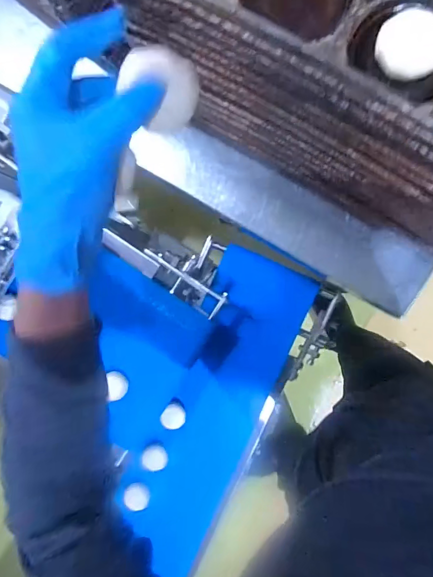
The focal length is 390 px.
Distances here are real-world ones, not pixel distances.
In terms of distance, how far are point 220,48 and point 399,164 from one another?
0.716 ft

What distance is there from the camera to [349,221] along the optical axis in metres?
0.590

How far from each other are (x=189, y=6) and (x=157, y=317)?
1.682ft

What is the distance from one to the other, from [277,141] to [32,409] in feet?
1.392

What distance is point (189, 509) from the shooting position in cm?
80.1

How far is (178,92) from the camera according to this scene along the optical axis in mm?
264

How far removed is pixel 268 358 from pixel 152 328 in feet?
0.785

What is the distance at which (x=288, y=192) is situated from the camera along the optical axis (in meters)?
0.615

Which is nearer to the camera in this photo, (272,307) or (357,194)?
(357,194)

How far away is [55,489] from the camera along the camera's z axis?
288 millimetres

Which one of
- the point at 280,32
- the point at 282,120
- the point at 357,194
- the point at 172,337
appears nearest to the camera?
the point at 280,32

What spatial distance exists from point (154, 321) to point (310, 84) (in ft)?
1.675

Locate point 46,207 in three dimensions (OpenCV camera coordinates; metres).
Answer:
(-0.103, -0.049, 0.238)

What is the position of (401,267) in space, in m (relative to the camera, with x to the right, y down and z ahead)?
(0.266, -0.030, 0.564)

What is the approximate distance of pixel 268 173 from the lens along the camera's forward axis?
620 millimetres

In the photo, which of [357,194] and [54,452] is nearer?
[54,452]

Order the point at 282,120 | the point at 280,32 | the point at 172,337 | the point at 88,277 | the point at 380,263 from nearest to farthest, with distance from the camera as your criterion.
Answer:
the point at 88,277
the point at 280,32
the point at 282,120
the point at 380,263
the point at 172,337

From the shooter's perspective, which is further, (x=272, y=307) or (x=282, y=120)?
(x=272, y=307)

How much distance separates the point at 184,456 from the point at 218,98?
0.666 m

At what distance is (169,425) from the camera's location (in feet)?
2.556

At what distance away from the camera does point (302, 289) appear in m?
0.779

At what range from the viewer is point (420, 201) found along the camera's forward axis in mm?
421

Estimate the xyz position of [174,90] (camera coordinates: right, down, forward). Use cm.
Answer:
(-2.8, -13.3, 26.3)
